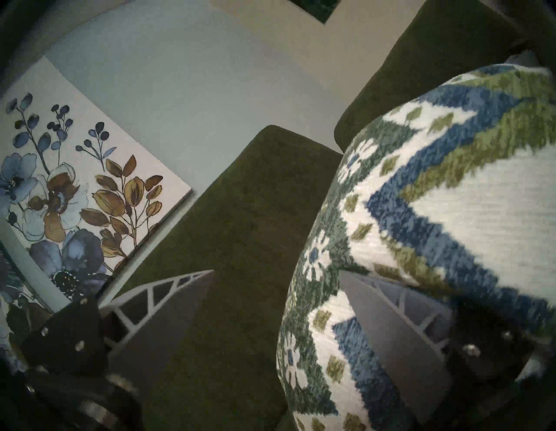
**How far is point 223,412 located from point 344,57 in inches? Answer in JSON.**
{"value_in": 66.7}

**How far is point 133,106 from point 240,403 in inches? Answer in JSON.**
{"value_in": 45.6}

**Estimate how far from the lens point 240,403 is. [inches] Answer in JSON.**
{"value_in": 13.0}

